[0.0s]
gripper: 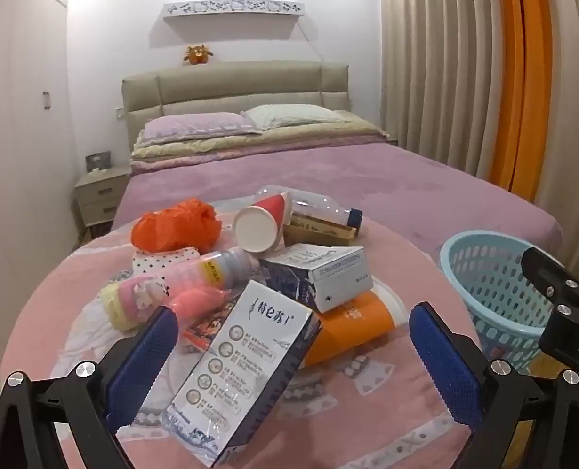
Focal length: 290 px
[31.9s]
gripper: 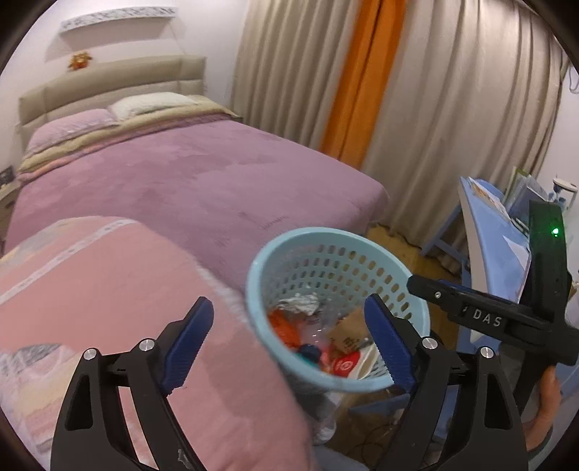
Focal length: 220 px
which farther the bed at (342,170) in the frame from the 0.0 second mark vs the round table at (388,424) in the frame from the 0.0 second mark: the bed
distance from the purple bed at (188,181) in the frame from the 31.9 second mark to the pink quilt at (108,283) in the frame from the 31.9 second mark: 0.63 m
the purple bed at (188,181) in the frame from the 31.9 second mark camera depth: 0.73 m
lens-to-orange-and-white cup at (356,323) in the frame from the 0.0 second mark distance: 0.23 m
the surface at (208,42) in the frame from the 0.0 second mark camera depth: 1.87 m
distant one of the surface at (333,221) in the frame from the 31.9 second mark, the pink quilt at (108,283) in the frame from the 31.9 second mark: the surface at (333,221) in the frame from the 31.9 second mark
